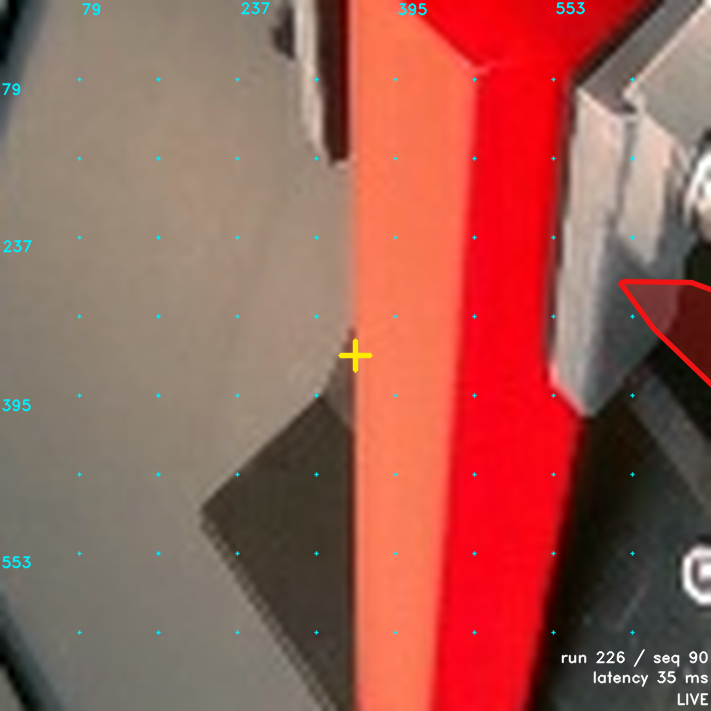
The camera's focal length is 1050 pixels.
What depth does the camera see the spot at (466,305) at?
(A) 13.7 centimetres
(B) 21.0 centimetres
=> (A)
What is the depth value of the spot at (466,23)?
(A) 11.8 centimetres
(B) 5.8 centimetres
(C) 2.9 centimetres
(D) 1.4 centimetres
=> (A)
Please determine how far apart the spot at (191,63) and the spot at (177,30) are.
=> 0.9 centimetres
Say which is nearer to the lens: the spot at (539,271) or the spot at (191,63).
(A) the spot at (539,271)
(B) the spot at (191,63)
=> (A)
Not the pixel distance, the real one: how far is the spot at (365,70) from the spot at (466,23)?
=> 1.8 centimetres
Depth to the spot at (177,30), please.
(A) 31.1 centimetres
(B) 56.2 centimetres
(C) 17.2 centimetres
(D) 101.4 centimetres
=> (A)
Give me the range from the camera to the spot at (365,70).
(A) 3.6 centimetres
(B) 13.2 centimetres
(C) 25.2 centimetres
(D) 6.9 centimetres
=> (B)
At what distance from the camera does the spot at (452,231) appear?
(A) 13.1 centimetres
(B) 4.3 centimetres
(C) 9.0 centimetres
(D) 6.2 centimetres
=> (A)
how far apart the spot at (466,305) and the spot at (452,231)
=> 0.9 centimetres
